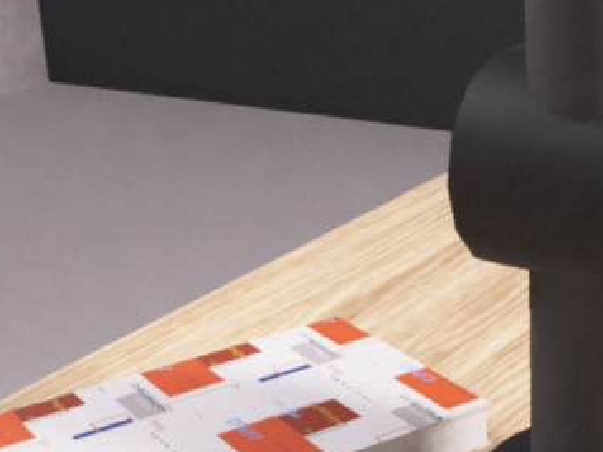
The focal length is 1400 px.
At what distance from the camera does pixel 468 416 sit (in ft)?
2.21

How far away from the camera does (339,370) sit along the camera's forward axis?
72.9cm

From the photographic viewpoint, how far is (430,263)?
93.6 centimetres

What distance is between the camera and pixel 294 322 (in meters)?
0.85

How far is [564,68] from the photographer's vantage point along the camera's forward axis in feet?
1.64

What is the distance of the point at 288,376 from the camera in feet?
2.38

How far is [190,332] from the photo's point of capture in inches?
33.54
